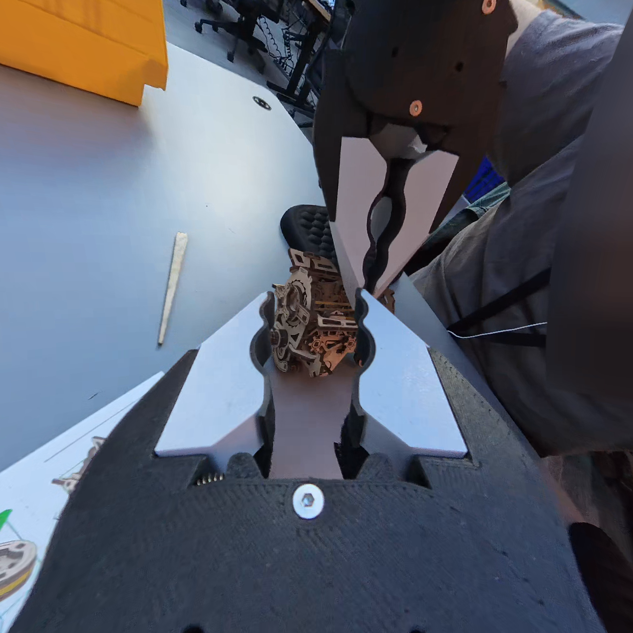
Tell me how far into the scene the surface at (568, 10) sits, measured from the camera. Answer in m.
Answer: about 3.351 m
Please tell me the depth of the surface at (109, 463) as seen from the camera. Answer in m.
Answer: about 0.060 m
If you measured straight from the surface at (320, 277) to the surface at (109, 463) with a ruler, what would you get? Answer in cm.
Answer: about 14.4 cm
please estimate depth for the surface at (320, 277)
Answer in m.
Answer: about 0.182 m
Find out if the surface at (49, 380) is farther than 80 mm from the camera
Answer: yep
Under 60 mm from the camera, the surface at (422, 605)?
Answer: yep
